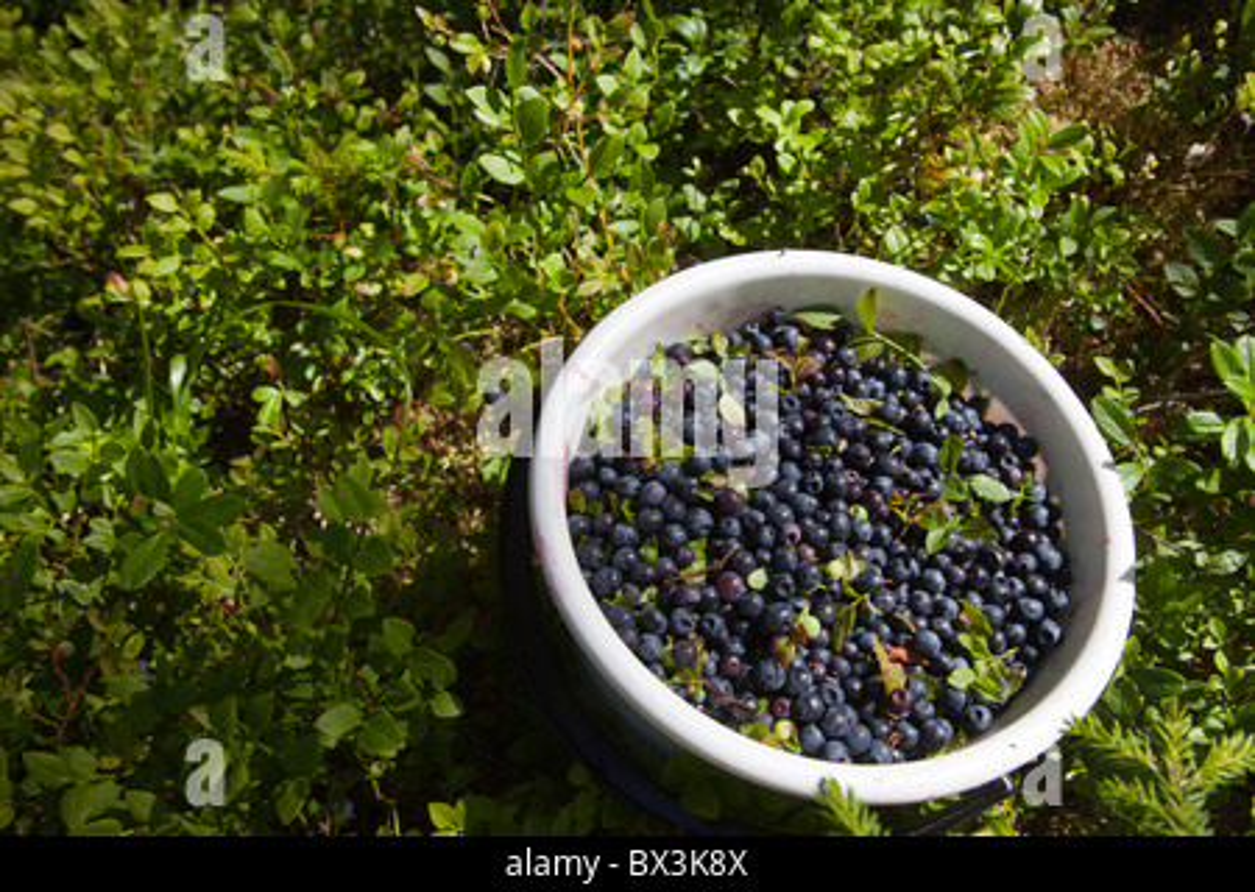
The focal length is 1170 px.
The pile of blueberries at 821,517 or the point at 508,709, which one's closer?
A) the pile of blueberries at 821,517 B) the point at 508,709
A)
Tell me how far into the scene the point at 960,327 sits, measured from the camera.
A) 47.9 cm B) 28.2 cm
A)
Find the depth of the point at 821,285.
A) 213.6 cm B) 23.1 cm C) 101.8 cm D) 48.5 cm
D)
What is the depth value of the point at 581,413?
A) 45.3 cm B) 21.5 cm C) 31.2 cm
A)
